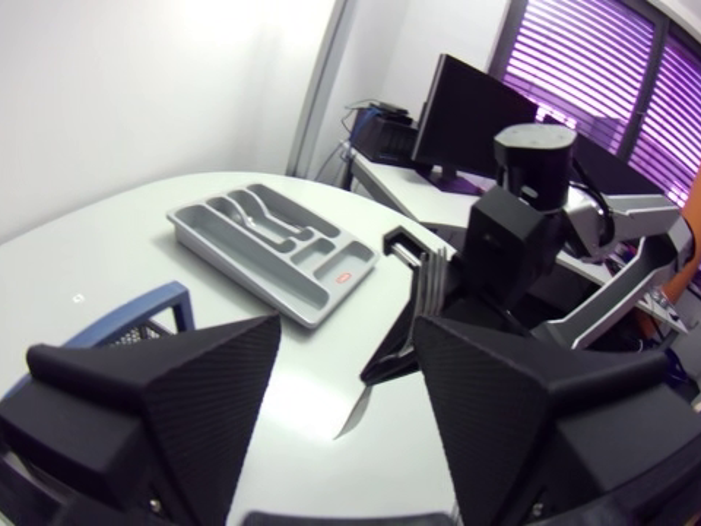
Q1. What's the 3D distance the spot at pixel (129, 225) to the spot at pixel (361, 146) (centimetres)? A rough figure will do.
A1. 109 centimeters

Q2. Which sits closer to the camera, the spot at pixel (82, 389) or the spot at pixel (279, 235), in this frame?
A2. the spot at pixel (82, 389)

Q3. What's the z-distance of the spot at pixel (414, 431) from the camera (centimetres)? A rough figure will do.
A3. 41 centimeters

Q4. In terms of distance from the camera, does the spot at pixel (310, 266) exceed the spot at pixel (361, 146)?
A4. no

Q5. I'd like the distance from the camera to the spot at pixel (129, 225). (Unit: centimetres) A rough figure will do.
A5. 57 centimeters

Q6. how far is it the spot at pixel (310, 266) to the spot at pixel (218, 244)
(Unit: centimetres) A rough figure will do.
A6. 19 centimeters

